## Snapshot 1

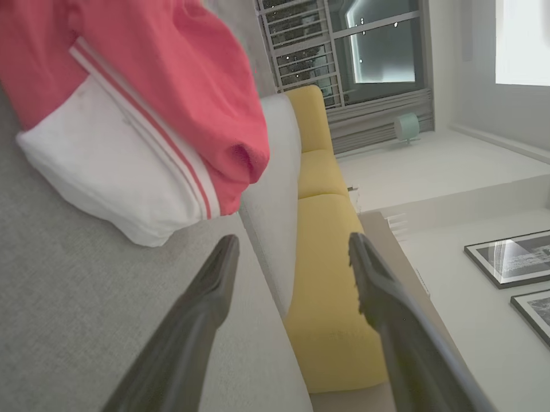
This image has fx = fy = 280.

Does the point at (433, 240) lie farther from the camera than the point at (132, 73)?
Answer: yep
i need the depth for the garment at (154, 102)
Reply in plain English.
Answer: The garment at (154, 102) is at a depth of 0.17 metres.
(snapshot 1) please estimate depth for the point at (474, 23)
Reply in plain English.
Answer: The camera is separated from the point at (474, 23) by 2.87 metres.
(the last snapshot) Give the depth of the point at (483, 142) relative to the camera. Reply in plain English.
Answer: Looking through the camera, the point at (483, 142) is about 2.84 metres away.
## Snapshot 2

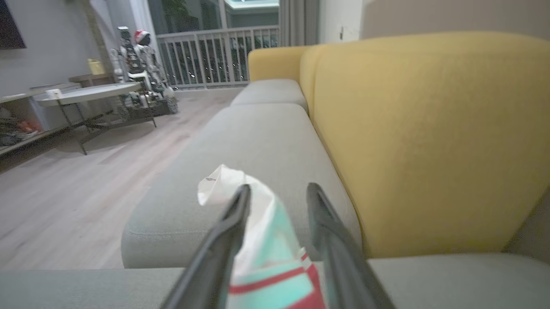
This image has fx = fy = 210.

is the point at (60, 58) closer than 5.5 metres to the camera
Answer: yep
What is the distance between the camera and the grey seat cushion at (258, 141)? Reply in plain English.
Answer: The estimated depth of the grey seat cushion at (258, 141) from the camera is 0.76 metres.
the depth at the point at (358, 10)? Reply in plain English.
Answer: From the viewpoint of this photo, the point at (358, 10) is 1.45 metres away.
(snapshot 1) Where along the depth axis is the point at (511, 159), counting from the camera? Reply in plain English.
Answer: Relative to the camera, the point at (511, 159) sits at a depth of 2.30 metres.
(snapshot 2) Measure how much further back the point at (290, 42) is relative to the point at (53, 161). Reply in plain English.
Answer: Compared with the point at (53, 161), the point at (290, 42) is farther from the lens by 1.46 metres.
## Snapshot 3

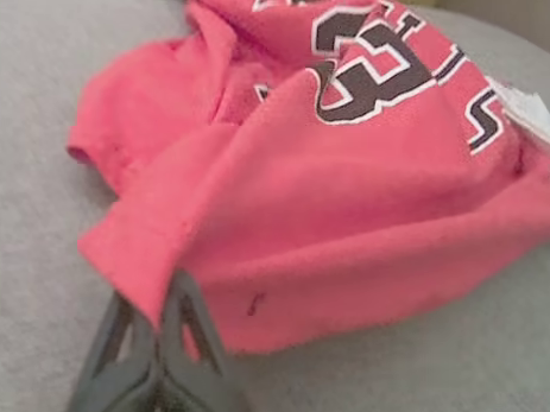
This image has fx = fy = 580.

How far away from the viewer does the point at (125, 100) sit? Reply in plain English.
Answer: Along the camera's viewing axis, the point at (125, 100) is 0.23 metres out.
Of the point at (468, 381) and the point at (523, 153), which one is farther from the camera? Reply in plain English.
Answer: Between the point at (468, 381) and the point at (523, 153), the one that lies farther from the camera is the point at (523, 153).
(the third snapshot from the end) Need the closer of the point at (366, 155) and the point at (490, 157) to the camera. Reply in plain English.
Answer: Of the two, the point at (366, 155) and the point at (490, 157), the one nearest the camera is the point at (490, 157).
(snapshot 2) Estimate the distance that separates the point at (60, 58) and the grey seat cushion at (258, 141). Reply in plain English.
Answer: The distance separating the point at (60, 58) and the grey seat cushion at (258, 141) is roughly 3.04 metres.
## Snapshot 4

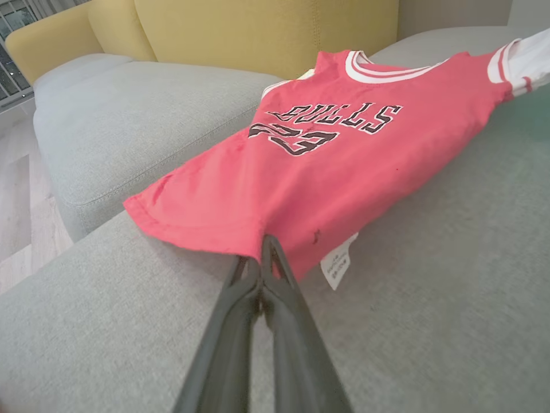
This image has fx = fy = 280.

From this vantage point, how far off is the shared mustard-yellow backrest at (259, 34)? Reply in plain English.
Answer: In this image, the depth of the shared mustard-yellow backrest at (259, 34) is roughly 0.71 metres.
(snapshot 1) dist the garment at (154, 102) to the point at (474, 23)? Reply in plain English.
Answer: The segment joining the garment at (154, 102) and the point at (474, 23) has a length of 3.99 metres.
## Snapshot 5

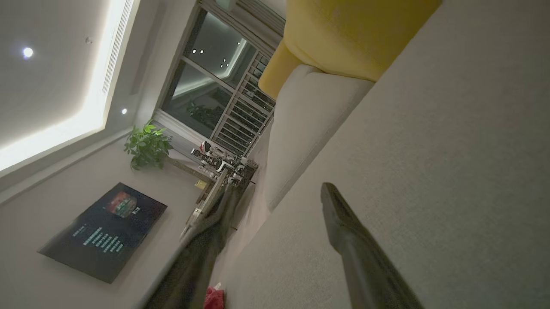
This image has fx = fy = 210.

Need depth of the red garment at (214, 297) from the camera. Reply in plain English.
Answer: Measured from the camera, the red garment at (214, 297) is 0.48 metres away.
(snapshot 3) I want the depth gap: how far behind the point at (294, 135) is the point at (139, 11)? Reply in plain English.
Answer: Relative to the point at (294, 135), the point at (139, 11) is further back by 0.19 metres.
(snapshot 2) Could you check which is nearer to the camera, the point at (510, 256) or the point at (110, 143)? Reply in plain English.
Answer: Measured from the camera, the closer of the point at (510, 256) and the point at (110, 143) is the point at (510, 256).
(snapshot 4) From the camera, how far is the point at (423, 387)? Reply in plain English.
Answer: The distance between the lens and the point at (423, 387) is 0.14 metres.
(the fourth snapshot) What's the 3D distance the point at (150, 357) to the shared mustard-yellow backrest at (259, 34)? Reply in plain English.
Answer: Measured point to point, the point at (150, 357) and the shared mustard-yellow backrest at (259, 34) are 0.75 metres apart.
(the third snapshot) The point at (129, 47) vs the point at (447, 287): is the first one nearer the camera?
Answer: nope
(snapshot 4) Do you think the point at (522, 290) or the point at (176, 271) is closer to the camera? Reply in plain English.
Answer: When the point at (522, 290) and the point at (176, 271) are compared by distance to the camera, the closer is the point at (522, 290).
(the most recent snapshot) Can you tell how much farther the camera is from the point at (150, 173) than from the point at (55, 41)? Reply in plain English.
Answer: The range offset of the point at (150, 173) beyond the point at (55, 41) is 1.53 metres.
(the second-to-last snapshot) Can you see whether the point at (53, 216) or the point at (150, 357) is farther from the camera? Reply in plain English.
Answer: Comparing the point at (53, 216) with the point at (150, 357), the object at greater depth is the point at (53, 216).
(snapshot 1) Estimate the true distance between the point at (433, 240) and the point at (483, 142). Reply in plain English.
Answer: The distance of the point at (433, 240) from the point at (483, 142) is about 1.65 metres.
